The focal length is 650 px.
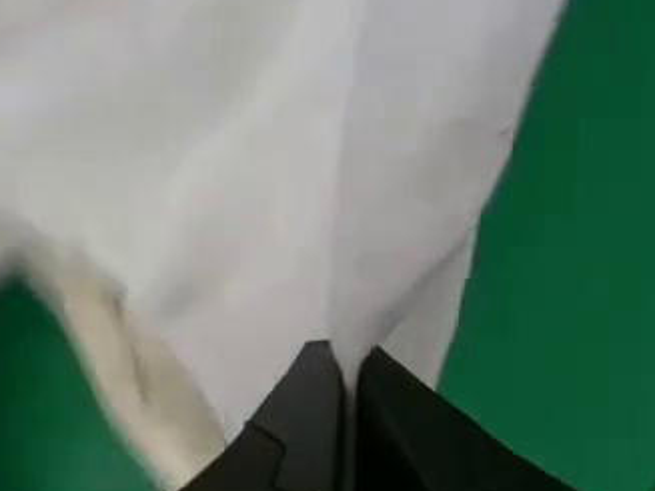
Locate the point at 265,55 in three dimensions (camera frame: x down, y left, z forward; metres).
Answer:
(-0.075, 0.025, 0.256)

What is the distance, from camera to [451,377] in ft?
1.013

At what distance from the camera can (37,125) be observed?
0.931ft

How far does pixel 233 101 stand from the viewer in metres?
0.260

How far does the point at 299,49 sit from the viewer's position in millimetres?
248

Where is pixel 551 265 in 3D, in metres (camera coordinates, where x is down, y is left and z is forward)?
(0.009, -0.101, 0.304)

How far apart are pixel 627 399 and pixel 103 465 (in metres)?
0.253

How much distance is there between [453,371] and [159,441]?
0.142 m

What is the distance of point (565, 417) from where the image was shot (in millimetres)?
307

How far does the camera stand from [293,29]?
25.1 centimetres

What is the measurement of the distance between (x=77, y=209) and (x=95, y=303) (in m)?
0.045

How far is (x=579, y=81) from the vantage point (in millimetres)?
300

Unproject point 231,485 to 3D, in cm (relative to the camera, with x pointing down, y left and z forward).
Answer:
(2.3, 0.9, 5.9)

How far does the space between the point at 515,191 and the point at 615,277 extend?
0.059 m

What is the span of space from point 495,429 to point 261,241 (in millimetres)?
149

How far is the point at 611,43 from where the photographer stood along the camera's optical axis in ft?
0.980

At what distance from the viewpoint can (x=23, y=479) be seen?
12.58 inches

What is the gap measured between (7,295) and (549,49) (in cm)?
28.5

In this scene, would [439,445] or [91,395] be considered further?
[91,395]

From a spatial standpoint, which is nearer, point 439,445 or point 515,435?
point 439,445

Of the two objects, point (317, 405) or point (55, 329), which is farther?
point (55, 329)
